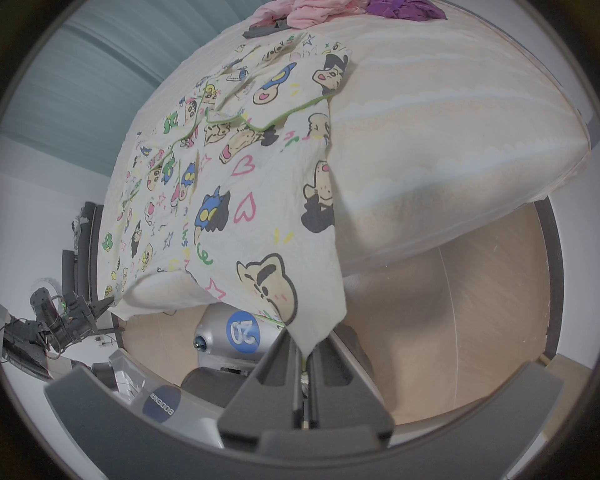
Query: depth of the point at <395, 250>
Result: 12.6 centimeters.
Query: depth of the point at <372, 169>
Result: 10.6 centimeters.
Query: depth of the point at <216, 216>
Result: 12.6 centimeters.
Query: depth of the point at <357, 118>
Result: 11.3 centimeters.
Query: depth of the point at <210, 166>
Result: 15.1 centimeters.
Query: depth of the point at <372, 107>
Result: 11.0 centimeters.
